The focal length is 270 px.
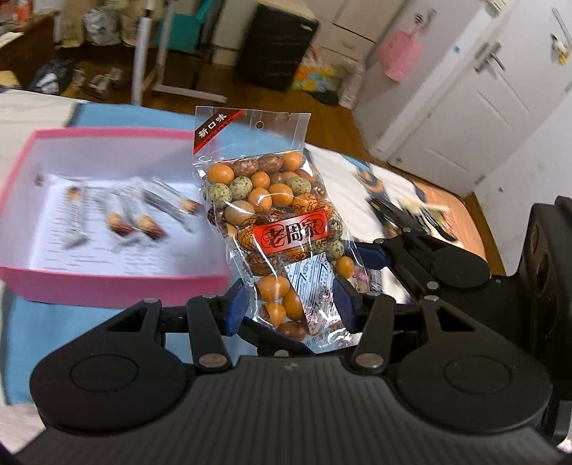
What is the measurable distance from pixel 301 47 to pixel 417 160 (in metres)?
0.976

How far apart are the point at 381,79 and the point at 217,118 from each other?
1.632 m

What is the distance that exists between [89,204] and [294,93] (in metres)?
1.547

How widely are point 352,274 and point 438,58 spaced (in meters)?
1.371

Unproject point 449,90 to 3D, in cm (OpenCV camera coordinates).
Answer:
(84.0, -68.0, 109.7)

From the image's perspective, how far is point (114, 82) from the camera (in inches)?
39.48

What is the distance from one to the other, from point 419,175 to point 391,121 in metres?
0.484

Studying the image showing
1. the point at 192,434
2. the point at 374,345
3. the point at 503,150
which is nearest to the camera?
the point at 192,434

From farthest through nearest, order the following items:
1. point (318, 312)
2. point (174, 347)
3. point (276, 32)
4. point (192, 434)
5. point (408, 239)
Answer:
point (276, 32) > point (174, 347) > point (408, 239) > point (318, 312) > point (192, 434)

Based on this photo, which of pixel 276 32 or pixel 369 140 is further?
pixel 369 140

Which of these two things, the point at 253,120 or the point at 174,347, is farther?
the point at 174,347

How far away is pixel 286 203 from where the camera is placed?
0.564 feet

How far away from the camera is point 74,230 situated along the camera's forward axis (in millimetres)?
286

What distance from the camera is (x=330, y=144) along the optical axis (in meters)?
1.442

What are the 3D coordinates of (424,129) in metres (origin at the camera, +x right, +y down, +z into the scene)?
(0.772, -0.519, 1.324)

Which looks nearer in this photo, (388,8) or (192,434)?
(192,434)

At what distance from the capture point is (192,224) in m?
0.371

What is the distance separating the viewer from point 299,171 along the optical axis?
0.191 meters

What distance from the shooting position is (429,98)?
1.167 metres

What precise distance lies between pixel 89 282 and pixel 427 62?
5.037 ft

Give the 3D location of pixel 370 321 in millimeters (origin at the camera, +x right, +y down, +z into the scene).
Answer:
(27, 34, 82)

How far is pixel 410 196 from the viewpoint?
0.643m

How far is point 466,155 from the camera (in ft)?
4.767
